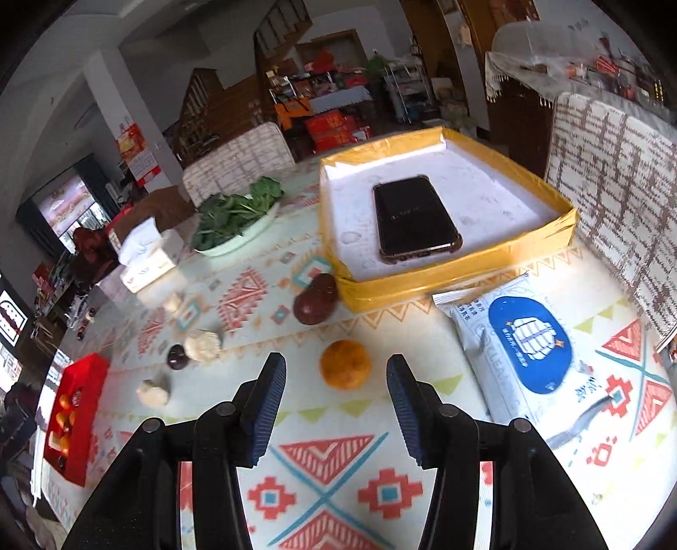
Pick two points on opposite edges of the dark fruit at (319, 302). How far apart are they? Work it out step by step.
Physical span ~ 2.9 cm
Edges: (305, 289), (331, 313)
Span in the image = sqrt((331 - 305)**2 + (313 - 289)**2) = 35 px
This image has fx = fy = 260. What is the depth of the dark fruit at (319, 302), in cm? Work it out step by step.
Depth = focal length * physical span / span in the image = 260 * 2.9 / 35 = 21.5 cm
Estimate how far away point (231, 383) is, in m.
0.21
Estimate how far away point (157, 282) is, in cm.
43.1
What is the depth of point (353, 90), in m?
2.06
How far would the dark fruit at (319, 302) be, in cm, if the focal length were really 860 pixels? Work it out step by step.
Depth = focal length * physical span / span in the image = 860 * 2.9 / 35 = 71.3 cm
